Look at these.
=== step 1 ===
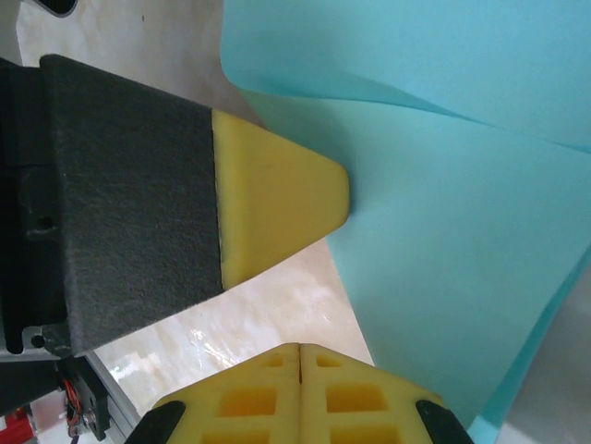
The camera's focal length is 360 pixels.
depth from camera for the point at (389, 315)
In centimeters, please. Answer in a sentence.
The camera is separated from the point at (389, 315) by 9.9 centimeters.
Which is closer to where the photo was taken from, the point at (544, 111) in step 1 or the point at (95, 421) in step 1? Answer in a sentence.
When the point at (544, 111) in step 1 and the point at (95, 421) in step 1 are compared by distance to the camera, the closer is the point at (544, 111) in step 1.
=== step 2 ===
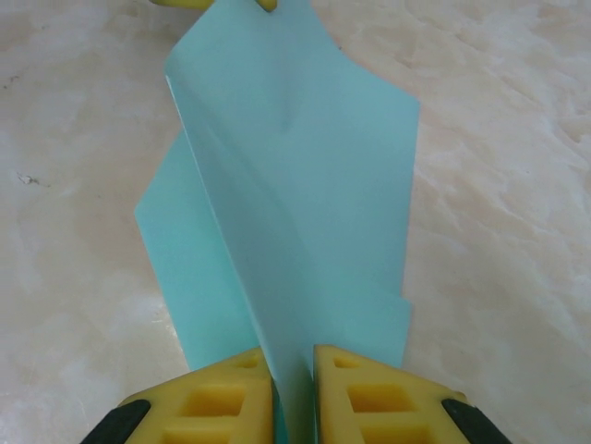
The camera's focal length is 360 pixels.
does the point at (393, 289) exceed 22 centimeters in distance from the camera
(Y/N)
N
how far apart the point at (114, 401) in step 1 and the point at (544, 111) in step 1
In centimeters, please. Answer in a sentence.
Measured in 3D, the distance from the point at (114, 401) in step 1 to the point at (544, 111) in step 1 is 36.3 centimeters.
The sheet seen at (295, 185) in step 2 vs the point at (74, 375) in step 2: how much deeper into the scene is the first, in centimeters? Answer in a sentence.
The distance from the camera to the sheet seen at (295, 185) in step 2 exceeds that to the point at (74, 375) in step 2 by 3.8 centimeters.
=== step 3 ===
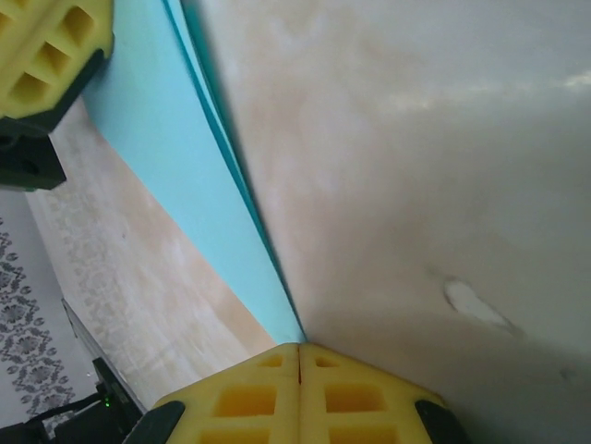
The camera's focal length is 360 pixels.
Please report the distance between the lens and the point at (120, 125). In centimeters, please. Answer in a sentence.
Looking through the camera, the point at (120, 125) is about 13.8 centimeters away.
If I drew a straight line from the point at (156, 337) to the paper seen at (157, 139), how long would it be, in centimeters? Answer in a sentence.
The paper seen at (157, 139) lies at a distance from the point at (156, 337) of about 13.2 centimeters.
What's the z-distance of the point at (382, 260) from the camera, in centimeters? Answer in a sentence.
Measured from the camera, the point at (382, 260) is 6.5 centimeters away.
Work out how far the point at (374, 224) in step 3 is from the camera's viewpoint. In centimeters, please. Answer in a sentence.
In camera coordinates, the point at (374, 224) in step 3 has a depth of 6.4 centimeters.
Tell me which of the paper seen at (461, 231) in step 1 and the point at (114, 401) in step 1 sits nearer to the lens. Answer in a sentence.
Between the paper seen at (461, 231) in step 1 and the point at (114, 401) in step 1, the one more in the foreground is the paper seen at (461, 231) in step 1.
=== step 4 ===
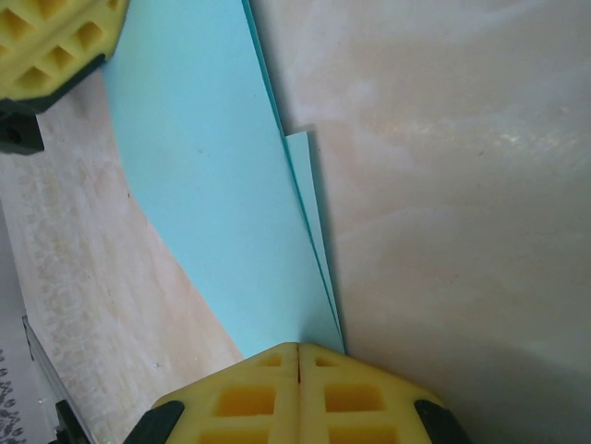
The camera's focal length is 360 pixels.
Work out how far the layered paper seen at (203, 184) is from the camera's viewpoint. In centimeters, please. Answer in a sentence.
From the lens, the layered paper seen at (203, 184) is about 11.1 centimeters away.
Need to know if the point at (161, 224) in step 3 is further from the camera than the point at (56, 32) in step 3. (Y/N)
Y
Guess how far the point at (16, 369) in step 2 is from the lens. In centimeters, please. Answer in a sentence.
The distance from the camera to the point at (16, 369) in step 2 is 10.4 centimeters.
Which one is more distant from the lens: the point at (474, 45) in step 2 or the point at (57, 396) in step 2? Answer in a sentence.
Between the point at (474, 45) in step 2 and the point at (57, 396) in step 2, the one lying at greater depth is the point at (474, 45) in step 2.
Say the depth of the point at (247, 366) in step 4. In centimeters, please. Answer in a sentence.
In camera coordinates, the point at (247, 366) in step 4 has a depth of 7.7 centimeters.
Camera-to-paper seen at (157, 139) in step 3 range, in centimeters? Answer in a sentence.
The camera sees the paper seen at (157, 139) in step 3 at a depth of 11.8 centimeters.
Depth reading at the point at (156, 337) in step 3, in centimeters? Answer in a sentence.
The camera is separated from the point at (156, 337) in step 3 by 20.7 centimeters.
